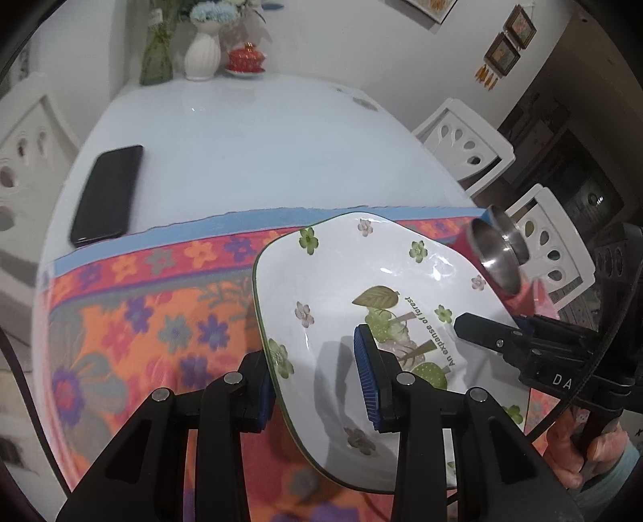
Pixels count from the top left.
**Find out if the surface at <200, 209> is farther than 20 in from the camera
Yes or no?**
no

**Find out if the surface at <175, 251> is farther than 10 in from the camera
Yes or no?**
no

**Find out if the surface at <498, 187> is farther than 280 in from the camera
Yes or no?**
no

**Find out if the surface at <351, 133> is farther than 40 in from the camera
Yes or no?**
no

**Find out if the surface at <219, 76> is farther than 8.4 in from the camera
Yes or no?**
yes

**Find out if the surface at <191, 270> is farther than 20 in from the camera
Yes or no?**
no

